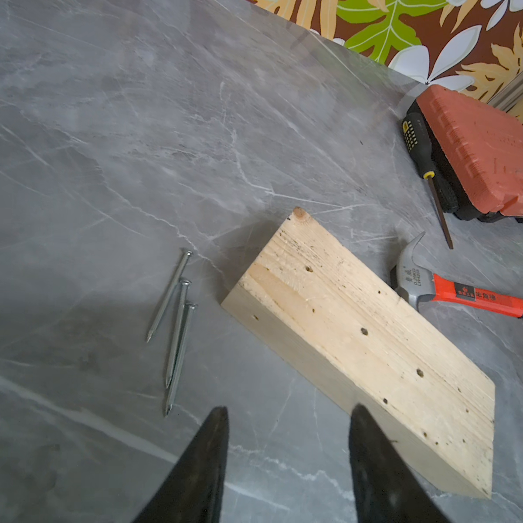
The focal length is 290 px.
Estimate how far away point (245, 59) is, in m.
0.33
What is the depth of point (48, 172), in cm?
18.3
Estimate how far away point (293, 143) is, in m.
0.31
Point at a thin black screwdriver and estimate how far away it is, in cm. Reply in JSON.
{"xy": [429, 174], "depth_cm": 38.9}
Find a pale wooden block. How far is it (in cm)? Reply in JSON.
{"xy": [364, 344], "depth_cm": 18.7}
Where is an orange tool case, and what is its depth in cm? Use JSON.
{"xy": [491, 154], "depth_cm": 39.9}
